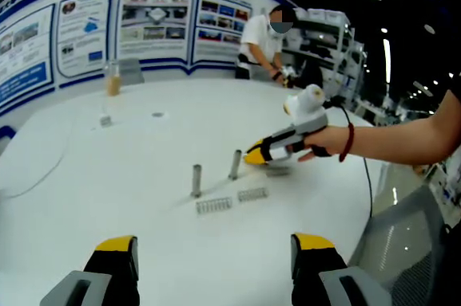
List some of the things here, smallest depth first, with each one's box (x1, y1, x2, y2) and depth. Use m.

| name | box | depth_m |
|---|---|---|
| metal spring | [196, 198, 232, 214] | 0.253 |
| metal cylinder | [191, 164, 201, 198] | 0.257 |
| metal spring | [237, 187, 268, 202] | 0.274 |
| metal cylinder | [229, 150, 242, 180] | 0.277 |
| metal spring | [266, 167, 292, 177] | 0.337 |
| small clear container | [105, 60, 122, 96] | 0.642 |
| gray mesh chair | [118, 58, 145, 86] | 1.435 |

